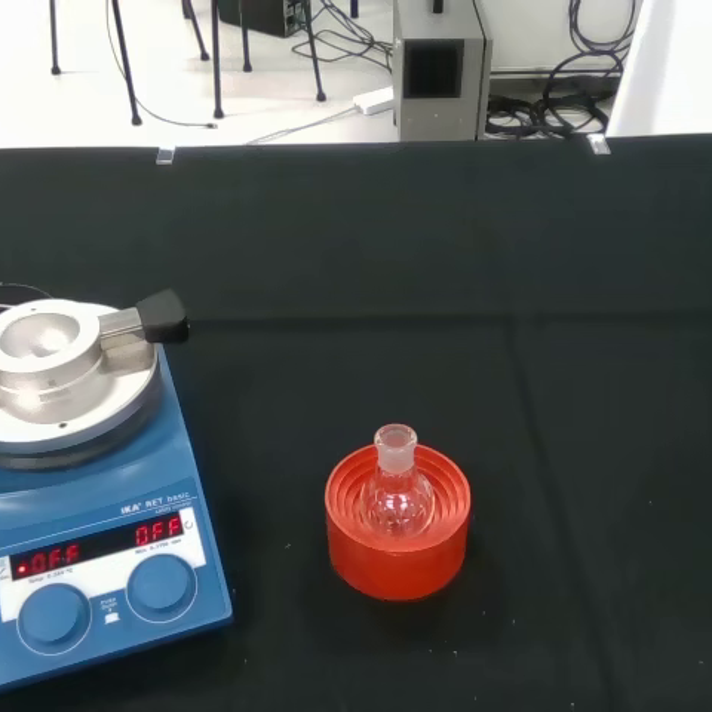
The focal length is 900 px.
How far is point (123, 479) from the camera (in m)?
0.58
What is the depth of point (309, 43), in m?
3.09
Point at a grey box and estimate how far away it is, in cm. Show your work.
Location: (441, 67)
Edge pixels: (393, 70), (488, 70)
Apparent size = 488 - 393 = 95 px
Real size ≈ 23.4 cm
Depth = focal length · real size / apparent size = 900 · 23.4 / 95 = 221.7 cm
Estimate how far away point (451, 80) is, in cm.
224.8
